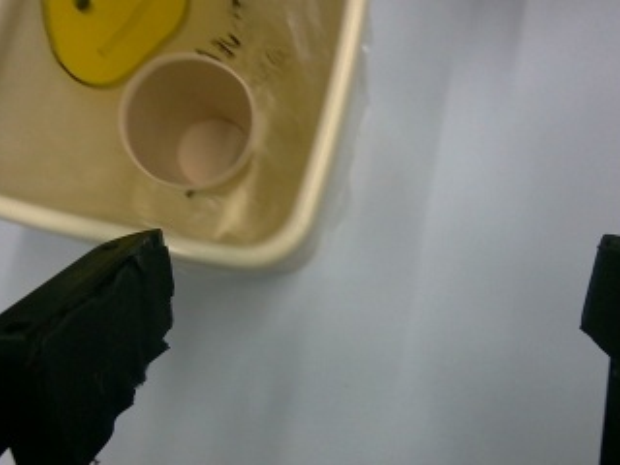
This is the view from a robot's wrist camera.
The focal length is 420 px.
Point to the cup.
(186, 132)

